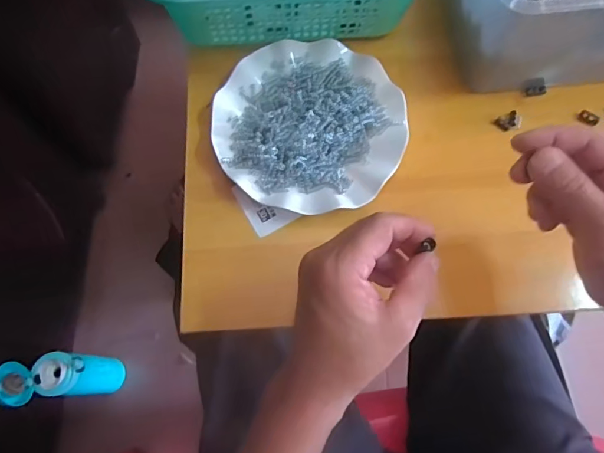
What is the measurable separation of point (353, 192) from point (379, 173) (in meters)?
0.031

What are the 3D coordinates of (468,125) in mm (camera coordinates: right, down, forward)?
(169, -102, 463)

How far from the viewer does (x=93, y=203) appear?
920 mm

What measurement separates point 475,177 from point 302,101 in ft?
0.613

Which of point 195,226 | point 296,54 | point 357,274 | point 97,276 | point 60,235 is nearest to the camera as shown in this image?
point 357,274

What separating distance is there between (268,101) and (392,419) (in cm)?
42.0

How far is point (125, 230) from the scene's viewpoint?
982 mm

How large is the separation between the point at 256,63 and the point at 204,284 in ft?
0.748

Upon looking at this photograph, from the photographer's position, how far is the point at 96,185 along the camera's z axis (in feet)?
3.063

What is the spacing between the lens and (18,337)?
0.728 meters

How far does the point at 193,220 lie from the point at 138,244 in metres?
0.632

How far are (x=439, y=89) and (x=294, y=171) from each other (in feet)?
0.623

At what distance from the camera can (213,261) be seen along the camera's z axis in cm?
41.1

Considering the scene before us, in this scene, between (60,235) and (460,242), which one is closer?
(460,242)

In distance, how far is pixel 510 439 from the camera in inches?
17.10

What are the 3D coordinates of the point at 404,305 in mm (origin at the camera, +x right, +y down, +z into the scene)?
(64, 49, 284)

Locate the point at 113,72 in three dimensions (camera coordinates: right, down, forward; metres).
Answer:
(-0.412, -0.337, 1.000)

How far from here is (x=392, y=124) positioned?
442mm

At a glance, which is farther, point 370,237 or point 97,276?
point 97,276

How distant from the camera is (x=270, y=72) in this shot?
46.6 centimetres

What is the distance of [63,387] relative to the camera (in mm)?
656

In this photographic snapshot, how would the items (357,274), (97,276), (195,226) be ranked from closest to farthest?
(357,274), (195,226), (97,276)

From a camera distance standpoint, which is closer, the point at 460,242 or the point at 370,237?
the point at 370,237
